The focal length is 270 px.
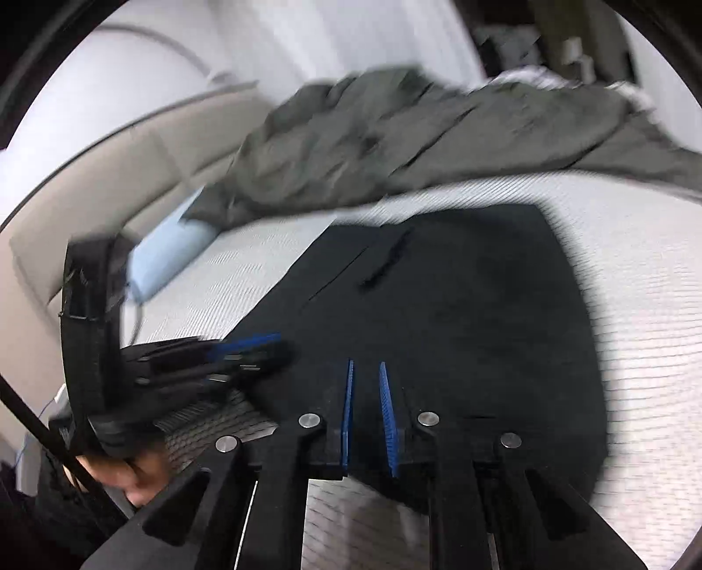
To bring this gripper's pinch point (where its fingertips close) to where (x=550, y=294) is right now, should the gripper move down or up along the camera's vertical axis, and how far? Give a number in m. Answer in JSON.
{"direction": "up", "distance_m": 0.040}

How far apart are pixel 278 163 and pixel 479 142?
0.466m

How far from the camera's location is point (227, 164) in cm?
126.5

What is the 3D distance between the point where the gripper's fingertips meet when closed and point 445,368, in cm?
5.6

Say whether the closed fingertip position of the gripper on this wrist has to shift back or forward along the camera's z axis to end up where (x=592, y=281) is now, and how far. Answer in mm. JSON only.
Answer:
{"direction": "forward", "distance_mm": 39}

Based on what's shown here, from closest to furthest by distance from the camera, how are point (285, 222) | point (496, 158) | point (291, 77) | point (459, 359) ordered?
point (459, 359)
point (496, 158)
point (285, 222)
point (291, 77)

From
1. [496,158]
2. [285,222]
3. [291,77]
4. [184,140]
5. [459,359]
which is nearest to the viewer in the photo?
[459,359]

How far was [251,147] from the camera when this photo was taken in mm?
659

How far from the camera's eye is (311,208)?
0.554 metres

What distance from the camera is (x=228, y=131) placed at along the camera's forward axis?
1261 millimetres

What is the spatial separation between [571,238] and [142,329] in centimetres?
68.9

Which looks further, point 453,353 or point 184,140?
point 184,140

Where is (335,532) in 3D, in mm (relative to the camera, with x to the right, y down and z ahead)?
(-12, 122, 103)

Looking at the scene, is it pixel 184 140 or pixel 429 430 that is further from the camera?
pixel 184 140

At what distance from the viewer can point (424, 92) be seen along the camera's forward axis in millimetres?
563

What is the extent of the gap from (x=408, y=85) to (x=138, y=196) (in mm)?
1168

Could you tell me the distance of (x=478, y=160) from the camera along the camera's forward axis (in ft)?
1.345

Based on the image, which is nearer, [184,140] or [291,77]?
[184,140]

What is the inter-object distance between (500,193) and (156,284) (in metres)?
0.849

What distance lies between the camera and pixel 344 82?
69.1 centimetres

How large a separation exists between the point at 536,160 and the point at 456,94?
32.2cm

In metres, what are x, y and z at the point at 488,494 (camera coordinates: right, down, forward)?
(0.034, 0.052, 0.052)

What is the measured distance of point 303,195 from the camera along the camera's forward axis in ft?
1.806

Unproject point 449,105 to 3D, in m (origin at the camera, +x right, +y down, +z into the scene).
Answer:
(0.209, -0.453, 0.483)

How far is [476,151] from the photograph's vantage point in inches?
16.40

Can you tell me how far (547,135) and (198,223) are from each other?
95.0 cm

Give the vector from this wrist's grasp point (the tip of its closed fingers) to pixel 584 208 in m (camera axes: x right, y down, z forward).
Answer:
(0.295, -0.157, 0.121)
